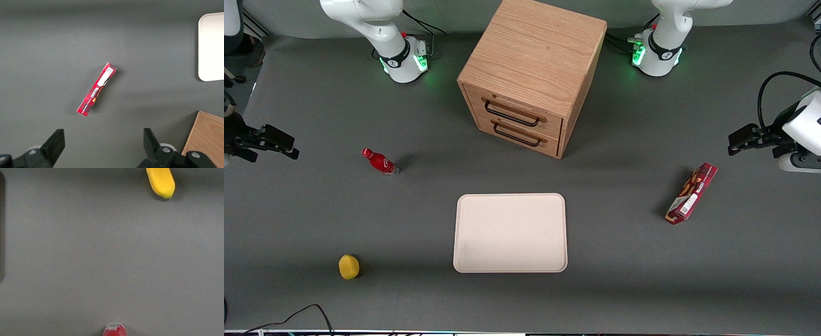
Question: In this picture, how far from the camera is pixel [99, 276] (mm)? Just the number.
Answer: 608

Question: What's the depth to pixel [211, 287] (mm)? Just the number.
Answer: 599

Question: Could you tell me how far apart pixel [89, 217] and pixel [82, 175] really are (mm)? Just the number.
Answer: 93

Question: Can you tell if pixel [89, 217] is more than 1100mm away from the camera?
Answer: No.

